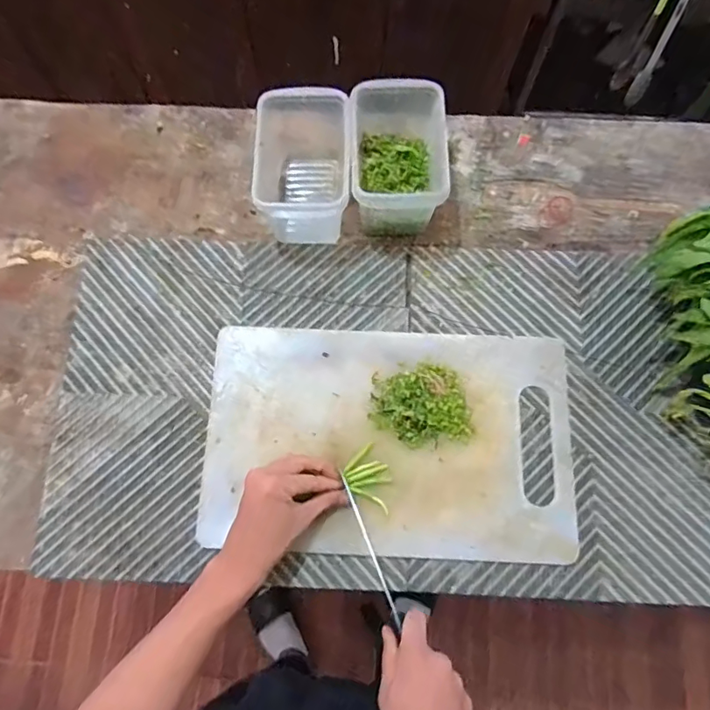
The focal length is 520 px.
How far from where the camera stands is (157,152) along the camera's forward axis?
70.0 cm

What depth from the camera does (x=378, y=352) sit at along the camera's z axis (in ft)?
1.987

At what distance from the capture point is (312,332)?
0.619 metres

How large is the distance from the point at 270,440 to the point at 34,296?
13.97 inches

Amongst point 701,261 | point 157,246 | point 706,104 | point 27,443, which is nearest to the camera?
point 701,261

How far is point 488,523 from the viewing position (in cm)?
54.2

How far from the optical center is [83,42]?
4.438 feet

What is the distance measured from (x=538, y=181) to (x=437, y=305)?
0.221m

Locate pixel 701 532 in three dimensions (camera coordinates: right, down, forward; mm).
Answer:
(362, 187, 547)

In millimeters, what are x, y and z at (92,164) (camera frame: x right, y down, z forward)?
(-345, -248, 693)

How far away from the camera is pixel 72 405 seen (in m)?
0.586

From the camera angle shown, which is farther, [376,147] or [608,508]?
[376,147]

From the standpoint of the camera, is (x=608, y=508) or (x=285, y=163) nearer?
(x=608, y=508)

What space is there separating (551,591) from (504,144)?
0.547m

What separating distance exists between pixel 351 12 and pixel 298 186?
0.830 m

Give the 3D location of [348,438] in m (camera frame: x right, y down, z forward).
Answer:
(-0.007, 0.093, 0.575)

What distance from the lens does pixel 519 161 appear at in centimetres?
70.2

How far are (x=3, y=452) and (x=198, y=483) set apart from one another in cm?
23.0

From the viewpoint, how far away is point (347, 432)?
0.576 meters

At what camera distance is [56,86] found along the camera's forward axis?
1.481 meters

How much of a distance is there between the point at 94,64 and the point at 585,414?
4.875 ft

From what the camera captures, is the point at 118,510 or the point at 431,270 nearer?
the point at 118,510

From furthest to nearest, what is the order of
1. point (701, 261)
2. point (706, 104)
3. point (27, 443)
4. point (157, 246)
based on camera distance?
point (706, 104)
point (157, 246)
point (27, 443)
point (701, 261)
